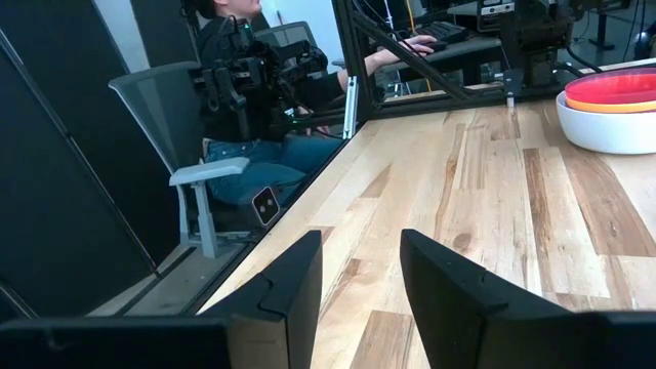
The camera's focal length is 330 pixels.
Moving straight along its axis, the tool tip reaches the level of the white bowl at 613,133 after 11.7 in.
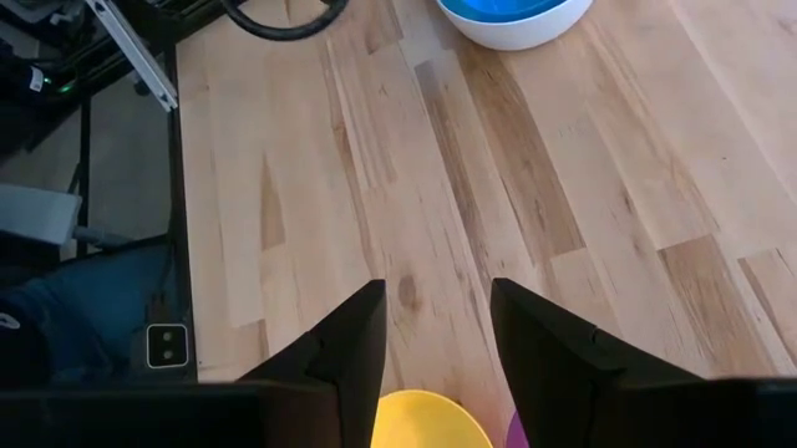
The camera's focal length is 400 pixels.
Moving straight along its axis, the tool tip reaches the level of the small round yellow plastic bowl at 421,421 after 6.0 in.
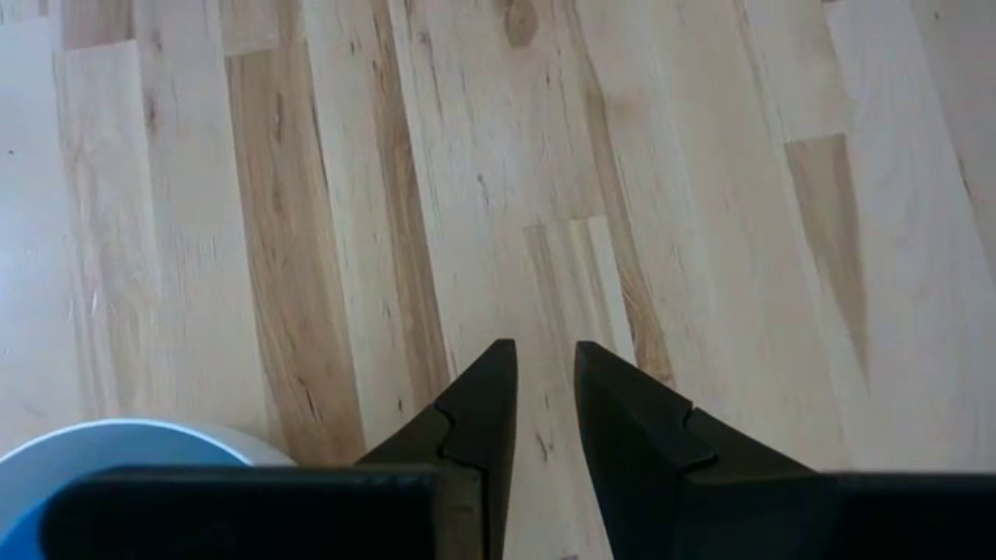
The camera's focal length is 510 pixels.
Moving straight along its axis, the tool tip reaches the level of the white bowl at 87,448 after 2.3 in.
